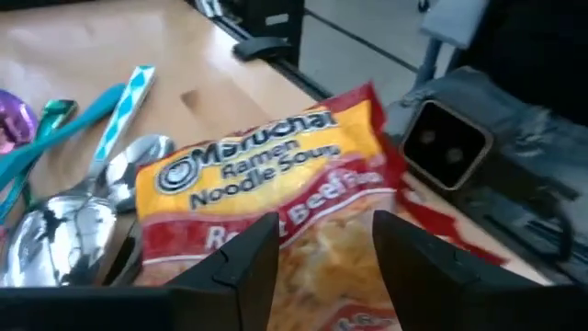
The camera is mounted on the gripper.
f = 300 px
Looking at this photo, what's the depth of the point at 202,226? Roughly is fine. Don't use digits.
Answer: twelve centimetres
Give the depth of the point at 295,96 relative to the camera. Roughly is fine. Don't use digits.
Answer: twenty-five centimetres
Which is more close to camera, the point at 200,19 or the point at 310,273?
Answer: the point at 310,273
Where along the depth axis is the point at 96,213, counting from the camera? Roughly is fine. Don't use digits.
Answer: fifteen centimetres
Depth-wise, the point at 114,103 or the point at 268,279: which comes first?
Answer: the point at 268,279
Roughly how far is the point at 310,273 from the point at 114,103 in the actual scene? Roughly is fine. Don't use digits.
Answer: twenty centimetres
